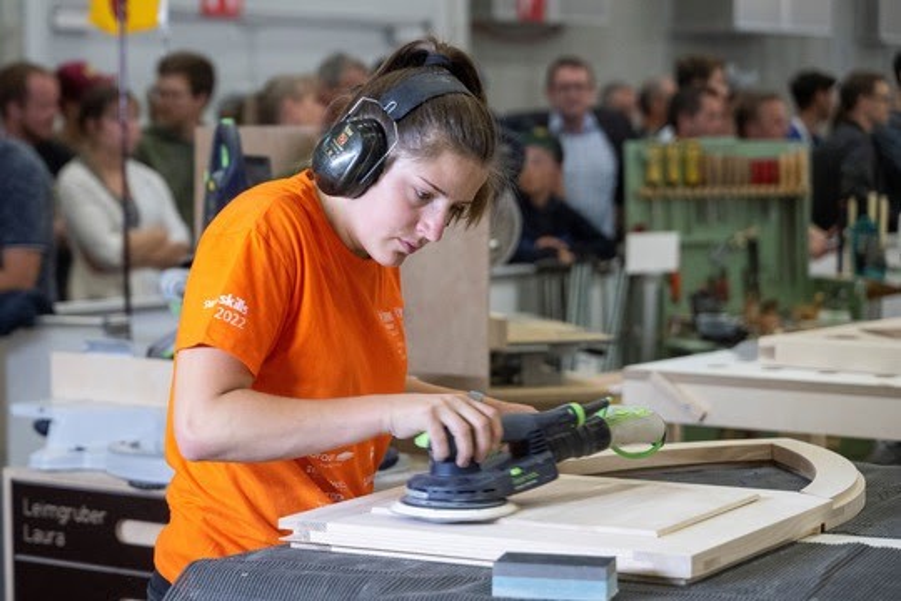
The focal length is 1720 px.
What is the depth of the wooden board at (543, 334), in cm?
388.1
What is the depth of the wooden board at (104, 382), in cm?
336.7
